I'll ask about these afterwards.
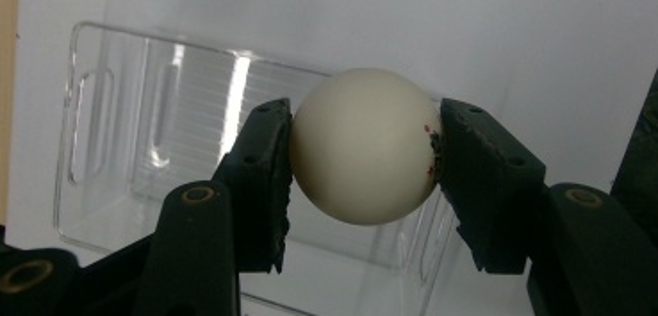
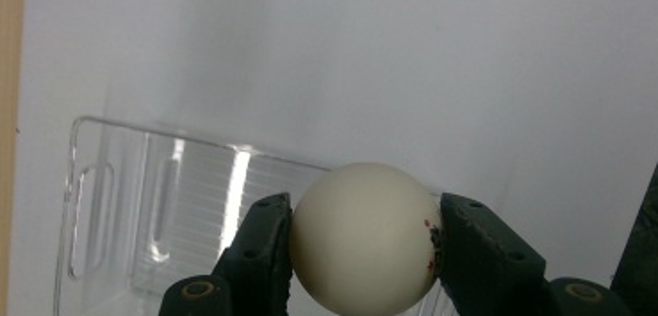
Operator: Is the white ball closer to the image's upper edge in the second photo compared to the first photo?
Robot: No.
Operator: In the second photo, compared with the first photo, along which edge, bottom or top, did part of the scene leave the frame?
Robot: Bottom.
